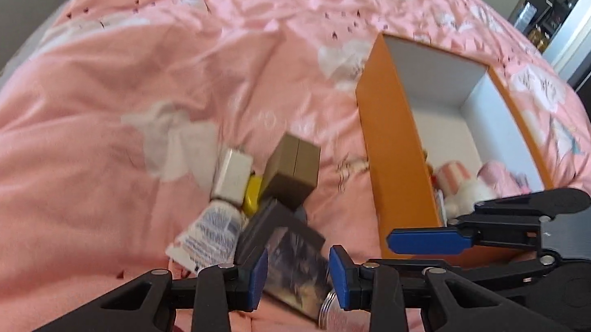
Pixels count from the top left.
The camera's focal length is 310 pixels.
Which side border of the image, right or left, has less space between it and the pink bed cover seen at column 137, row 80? left
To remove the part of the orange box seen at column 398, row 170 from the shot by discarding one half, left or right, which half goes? right
